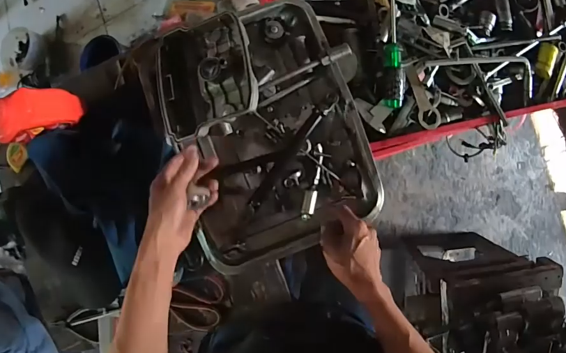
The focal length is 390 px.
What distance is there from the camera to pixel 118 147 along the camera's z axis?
0.58m

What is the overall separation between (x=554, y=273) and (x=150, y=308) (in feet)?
2.81

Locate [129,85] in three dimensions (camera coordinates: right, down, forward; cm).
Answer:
(-26.3, -15.6, 62.4)

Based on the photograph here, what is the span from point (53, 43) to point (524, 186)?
1.80 meters

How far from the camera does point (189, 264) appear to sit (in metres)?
0.63

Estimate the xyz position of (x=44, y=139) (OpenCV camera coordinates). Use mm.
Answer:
(-381, -63, 541)

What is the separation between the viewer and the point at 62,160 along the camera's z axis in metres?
0.55

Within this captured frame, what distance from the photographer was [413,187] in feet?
4.32

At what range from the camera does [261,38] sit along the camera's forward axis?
0.62 meters

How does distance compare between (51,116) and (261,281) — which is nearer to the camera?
(51,116)

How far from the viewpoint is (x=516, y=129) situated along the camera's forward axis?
126.4 cm

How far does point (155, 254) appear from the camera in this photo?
43.8 centimetres

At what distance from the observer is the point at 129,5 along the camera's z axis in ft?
3.79

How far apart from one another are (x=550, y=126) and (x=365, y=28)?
106.5cm

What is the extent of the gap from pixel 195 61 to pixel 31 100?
0.26m

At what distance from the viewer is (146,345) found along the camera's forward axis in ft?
1.25

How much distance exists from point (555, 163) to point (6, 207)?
1698 mm

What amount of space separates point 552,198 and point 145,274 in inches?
57.80

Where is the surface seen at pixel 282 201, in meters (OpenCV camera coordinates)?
(0.000, 0.040, 0.630)

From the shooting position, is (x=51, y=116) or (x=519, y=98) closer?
(x=51, y=116)
